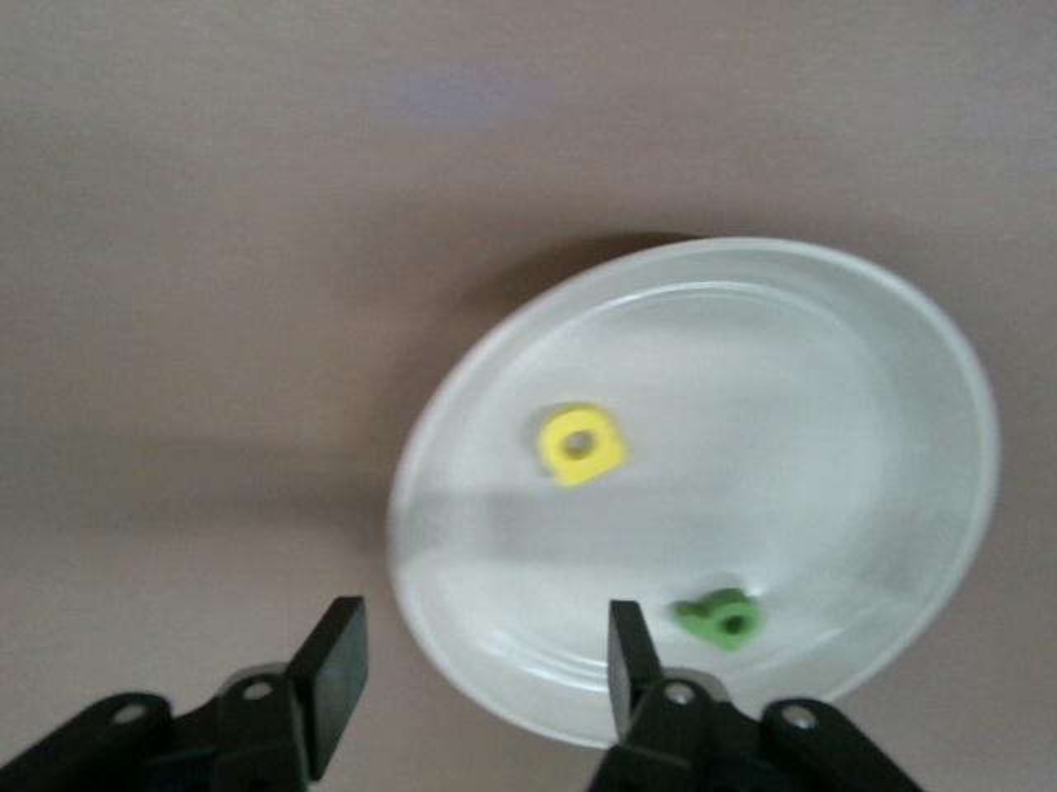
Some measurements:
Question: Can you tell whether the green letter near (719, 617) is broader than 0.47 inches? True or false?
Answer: True

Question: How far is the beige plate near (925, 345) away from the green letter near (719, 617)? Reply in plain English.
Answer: 4.9 inches or so.

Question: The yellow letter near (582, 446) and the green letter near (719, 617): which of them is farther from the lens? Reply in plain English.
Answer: The green letter is the more distant one.

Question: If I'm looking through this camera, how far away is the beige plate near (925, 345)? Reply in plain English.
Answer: About 7.6 inches.

